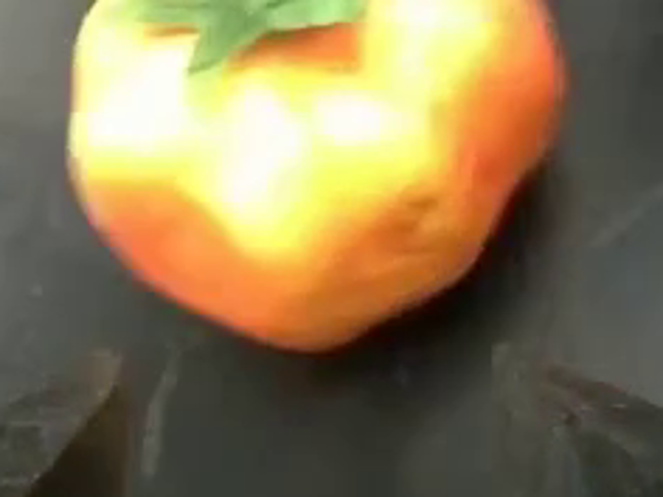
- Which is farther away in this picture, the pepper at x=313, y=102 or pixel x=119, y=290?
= pixel x=119, y=290
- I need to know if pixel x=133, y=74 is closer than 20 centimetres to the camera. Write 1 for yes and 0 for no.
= 1
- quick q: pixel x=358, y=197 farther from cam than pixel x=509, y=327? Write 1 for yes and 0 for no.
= 0
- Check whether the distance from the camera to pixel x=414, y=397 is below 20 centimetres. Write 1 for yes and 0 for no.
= 1
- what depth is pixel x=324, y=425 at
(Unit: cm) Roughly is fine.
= 17
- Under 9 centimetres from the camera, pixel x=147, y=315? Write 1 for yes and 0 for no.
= 0
